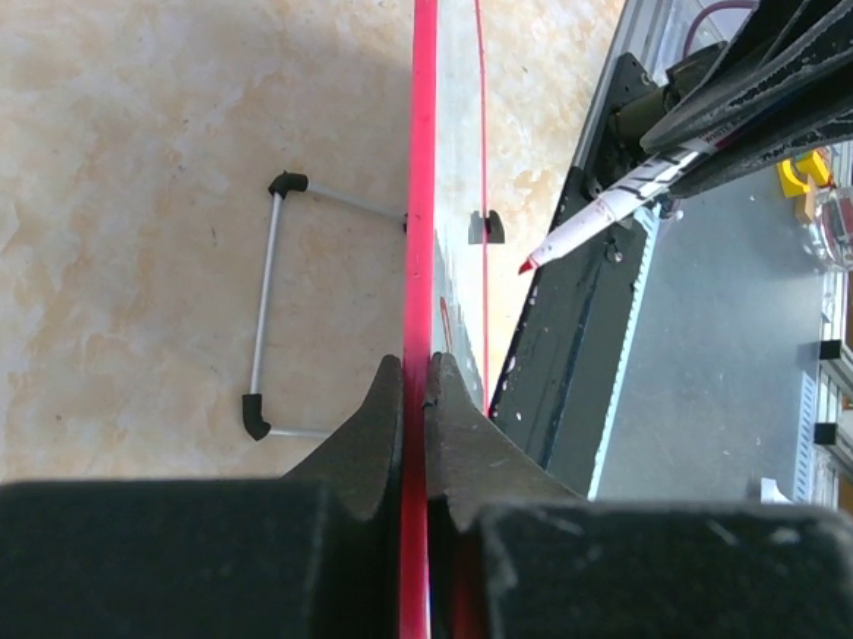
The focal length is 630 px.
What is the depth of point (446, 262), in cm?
17.9
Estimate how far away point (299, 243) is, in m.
0.384
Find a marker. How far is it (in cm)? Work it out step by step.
Pixel: (666, 167)
Edges: (519, 272), (690, 151)
Apparent span = √((690 − 519)² + (272 − 151)²) = 209 px
True span ≈ 6.2 cm
Depth = focal length × true span ÷ apparent span = 630 × 6.2 ÷ 209 = 18.7 cm
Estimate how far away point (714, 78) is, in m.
0.194
